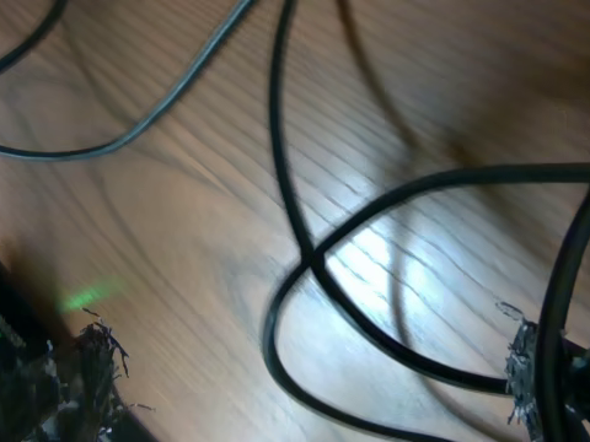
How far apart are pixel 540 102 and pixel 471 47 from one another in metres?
0.026

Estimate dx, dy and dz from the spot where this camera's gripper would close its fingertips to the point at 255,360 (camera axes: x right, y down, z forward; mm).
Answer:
(-22, 37, 110)

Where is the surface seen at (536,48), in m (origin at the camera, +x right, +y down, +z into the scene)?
(0.068, -0.049, 0.110)

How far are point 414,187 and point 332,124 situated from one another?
0.038m

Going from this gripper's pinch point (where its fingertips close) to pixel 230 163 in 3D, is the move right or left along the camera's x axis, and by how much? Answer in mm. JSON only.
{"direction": "left", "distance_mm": 30}

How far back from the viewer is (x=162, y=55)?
18.4 cm

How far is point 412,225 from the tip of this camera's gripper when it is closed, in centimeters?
7.1

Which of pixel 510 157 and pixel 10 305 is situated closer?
pixel 510 157

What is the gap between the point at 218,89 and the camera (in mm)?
172

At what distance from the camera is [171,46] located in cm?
18.0

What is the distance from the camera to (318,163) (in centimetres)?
15.6

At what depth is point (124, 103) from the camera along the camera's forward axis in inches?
8.10

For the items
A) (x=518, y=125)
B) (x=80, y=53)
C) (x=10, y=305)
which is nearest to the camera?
(x=518, y=125)

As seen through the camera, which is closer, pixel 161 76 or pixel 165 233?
pixel 161 76

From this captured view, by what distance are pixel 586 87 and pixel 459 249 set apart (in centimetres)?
6.0

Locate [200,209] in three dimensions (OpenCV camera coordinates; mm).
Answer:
(-46, -6, 197)

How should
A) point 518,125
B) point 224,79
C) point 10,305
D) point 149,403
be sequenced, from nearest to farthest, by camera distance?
point 518,125
point 224,79
point 149,403
point 10,305

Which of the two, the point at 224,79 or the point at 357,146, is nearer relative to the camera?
the point at 357,146

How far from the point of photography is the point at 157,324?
0.241 m

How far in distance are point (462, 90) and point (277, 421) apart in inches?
7.06

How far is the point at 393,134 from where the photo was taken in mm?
138

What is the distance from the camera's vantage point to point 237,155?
176 millimetres

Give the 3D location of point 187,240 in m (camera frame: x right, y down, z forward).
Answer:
(-0.056, 0.010, 0.207)

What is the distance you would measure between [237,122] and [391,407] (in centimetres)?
13.8

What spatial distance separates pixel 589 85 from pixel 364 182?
0.238 feet

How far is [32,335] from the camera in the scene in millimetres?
311

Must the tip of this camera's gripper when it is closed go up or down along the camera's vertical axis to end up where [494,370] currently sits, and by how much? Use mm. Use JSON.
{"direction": "down", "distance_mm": 19}
